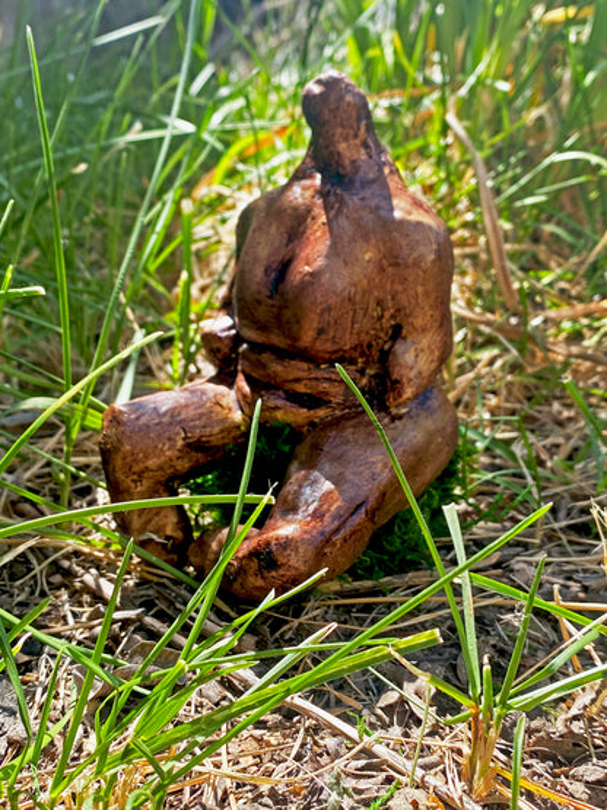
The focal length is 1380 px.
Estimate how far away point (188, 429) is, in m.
0.35
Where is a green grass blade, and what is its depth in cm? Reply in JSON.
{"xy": [56, 215], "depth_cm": 34.5}
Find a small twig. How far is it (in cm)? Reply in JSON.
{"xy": [371, 743], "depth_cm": 30.4}
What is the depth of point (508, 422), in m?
0.45
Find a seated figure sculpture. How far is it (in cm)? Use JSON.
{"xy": [289, 352], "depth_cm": 34.9}
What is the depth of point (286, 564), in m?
0.33
